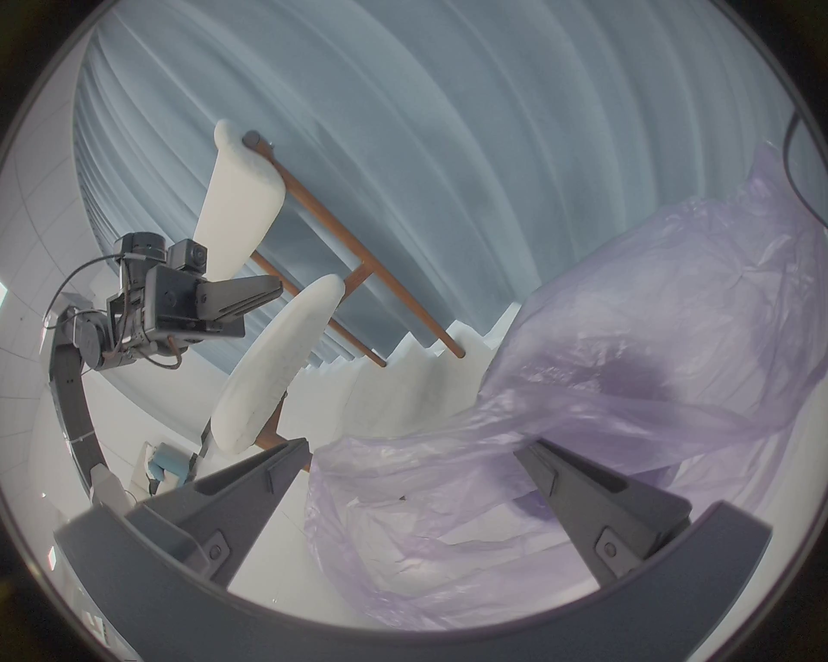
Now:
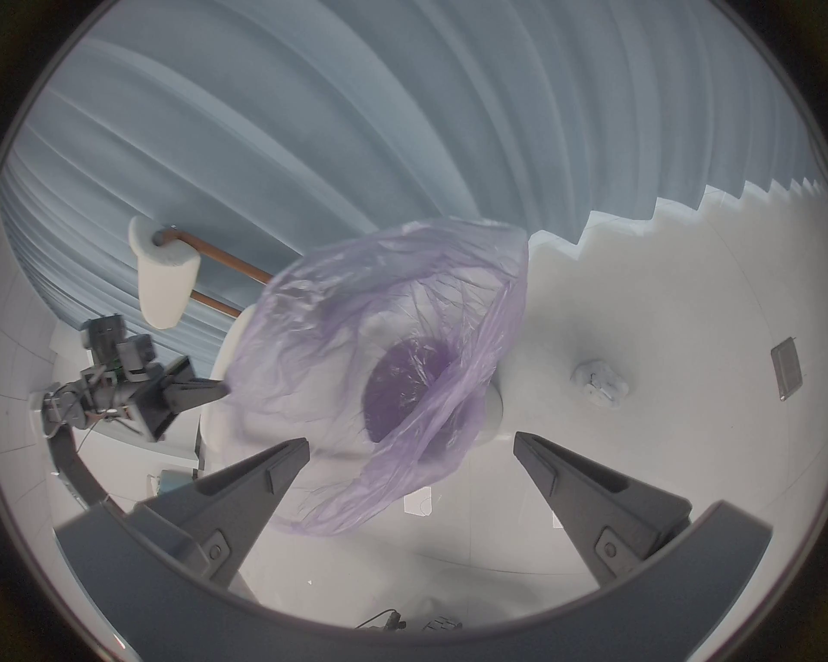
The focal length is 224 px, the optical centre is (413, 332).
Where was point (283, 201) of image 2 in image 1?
[404, 158]
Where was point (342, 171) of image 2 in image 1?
[495, 132]
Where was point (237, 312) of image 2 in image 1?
[296, 292]
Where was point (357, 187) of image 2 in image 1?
[507, 156]
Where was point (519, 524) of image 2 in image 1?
out of view
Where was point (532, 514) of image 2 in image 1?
out of view
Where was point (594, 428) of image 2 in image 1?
out of view
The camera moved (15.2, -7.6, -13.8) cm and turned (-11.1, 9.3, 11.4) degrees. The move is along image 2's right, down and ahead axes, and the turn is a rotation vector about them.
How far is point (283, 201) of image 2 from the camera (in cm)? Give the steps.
In image 1: (404, 158)
Lens distortion: too large to triangulate
Depth ≈ 41.1 cm
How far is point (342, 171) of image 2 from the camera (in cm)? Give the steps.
In image 1: (495, 132)
Lens distortion: too large to triangulate
Depth ≈ 34.7 cm
